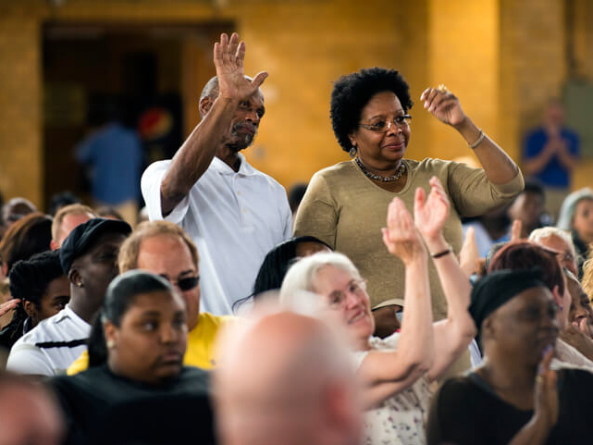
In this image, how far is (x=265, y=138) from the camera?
21.7 m

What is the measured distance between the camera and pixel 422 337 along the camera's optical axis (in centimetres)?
528

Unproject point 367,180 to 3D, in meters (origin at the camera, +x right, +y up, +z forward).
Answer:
(0.24, 0.14, 7.25)

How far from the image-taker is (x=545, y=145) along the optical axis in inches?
786

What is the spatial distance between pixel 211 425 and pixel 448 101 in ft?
8.17

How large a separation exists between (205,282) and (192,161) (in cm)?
58

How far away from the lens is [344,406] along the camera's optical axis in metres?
2.80

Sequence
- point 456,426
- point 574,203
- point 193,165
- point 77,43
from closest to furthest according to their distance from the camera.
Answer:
1. point 456,426
2. point 193,165
3. point 574,203
4. point 77,43

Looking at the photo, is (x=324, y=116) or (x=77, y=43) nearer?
(x=324, y=116)

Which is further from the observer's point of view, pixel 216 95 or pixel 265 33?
pixel 265 33

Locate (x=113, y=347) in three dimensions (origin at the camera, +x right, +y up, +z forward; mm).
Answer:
(-440, -300, 5067)

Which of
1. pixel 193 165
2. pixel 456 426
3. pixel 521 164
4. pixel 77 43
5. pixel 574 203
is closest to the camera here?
pixel 456 426

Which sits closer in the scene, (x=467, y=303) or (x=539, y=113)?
(x=467, y=303)

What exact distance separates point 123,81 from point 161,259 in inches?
909

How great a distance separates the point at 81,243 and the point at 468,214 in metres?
1.37

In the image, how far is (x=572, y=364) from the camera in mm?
5997

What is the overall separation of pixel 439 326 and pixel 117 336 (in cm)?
109

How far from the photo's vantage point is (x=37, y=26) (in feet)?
68.4

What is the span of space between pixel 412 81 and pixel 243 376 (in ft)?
61.8

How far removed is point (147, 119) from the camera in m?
25.5

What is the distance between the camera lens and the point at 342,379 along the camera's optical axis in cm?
279

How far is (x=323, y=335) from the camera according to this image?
2829 mm

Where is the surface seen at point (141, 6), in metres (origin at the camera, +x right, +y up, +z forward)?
(-1.55, 2.15, 20.99)
